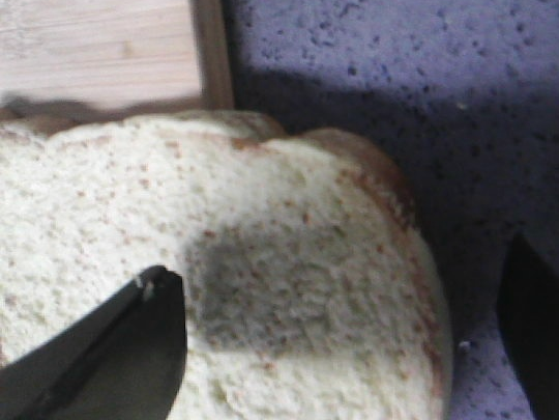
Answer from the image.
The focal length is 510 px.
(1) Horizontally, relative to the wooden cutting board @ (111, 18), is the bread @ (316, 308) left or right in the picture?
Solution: right
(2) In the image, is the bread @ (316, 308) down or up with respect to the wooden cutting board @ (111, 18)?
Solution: down
